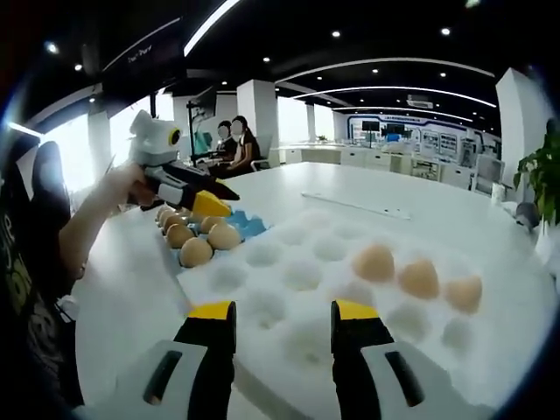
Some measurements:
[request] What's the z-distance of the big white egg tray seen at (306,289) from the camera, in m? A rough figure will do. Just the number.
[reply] 0.15
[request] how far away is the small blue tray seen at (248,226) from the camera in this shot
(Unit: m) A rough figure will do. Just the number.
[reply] 0.28
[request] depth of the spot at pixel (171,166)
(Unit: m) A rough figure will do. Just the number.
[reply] 0.23
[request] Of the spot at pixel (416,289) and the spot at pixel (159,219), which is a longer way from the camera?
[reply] spot at pixel (159,219)
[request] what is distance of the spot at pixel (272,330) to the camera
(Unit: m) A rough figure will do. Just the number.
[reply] 0.11
